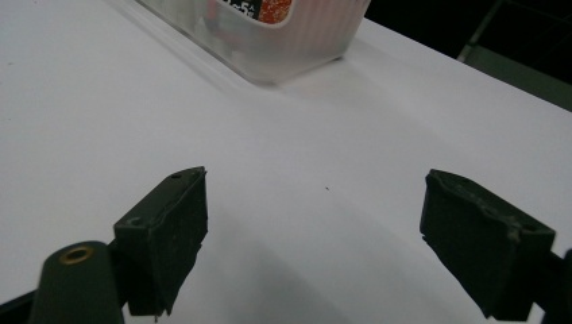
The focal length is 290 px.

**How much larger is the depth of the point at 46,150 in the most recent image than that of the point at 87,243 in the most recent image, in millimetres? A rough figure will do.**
97 millimeters.

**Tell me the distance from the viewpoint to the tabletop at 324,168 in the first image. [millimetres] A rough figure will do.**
190 millimeters.

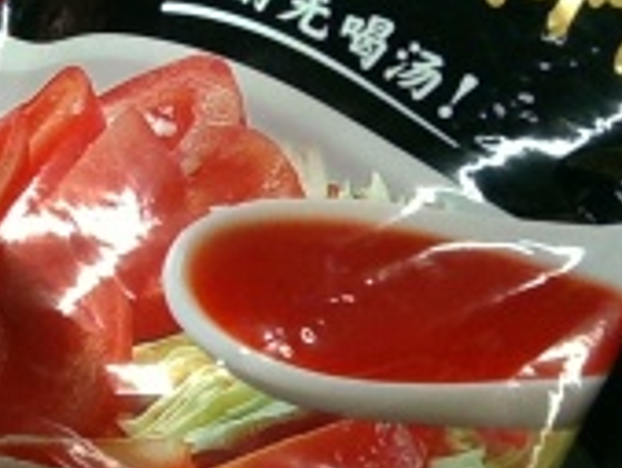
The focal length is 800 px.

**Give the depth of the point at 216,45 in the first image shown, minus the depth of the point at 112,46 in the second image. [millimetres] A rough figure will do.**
137 millimeters.

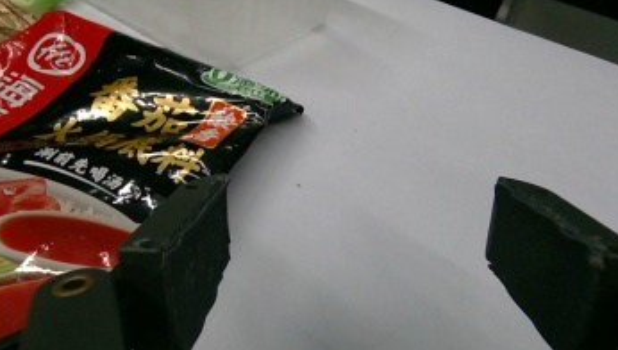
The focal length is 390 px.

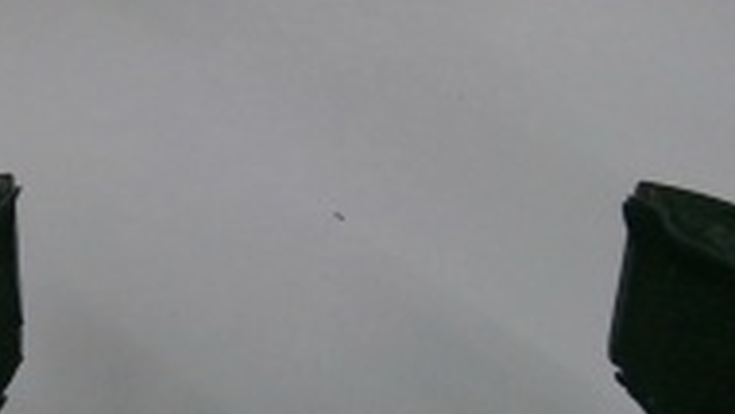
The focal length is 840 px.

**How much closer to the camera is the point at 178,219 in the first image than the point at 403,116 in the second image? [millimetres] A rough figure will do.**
24 millimeters.

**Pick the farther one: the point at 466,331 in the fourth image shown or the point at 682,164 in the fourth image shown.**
The point at 682,164 in the fourth image shown.

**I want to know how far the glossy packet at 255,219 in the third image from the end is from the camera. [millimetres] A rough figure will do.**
79 millimeters.

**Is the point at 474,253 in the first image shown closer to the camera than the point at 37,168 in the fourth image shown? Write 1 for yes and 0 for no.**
1

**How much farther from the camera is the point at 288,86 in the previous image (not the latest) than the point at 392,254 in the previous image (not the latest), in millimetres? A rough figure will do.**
85 millimeters.

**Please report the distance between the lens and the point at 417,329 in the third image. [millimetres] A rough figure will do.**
149 millimeters.

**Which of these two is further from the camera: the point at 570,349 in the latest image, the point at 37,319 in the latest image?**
The point at 570,349 in the latest image.

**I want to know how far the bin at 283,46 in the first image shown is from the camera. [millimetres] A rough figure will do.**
216 millimeters.

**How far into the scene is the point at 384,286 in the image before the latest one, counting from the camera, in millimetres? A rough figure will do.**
161 millimeters.

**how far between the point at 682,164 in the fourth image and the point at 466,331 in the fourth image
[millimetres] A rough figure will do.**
87 millimeters.

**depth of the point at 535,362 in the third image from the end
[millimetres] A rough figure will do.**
86 millimeters.

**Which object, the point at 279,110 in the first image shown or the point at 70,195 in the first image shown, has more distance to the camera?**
The point at 279,110 in the first image shown.

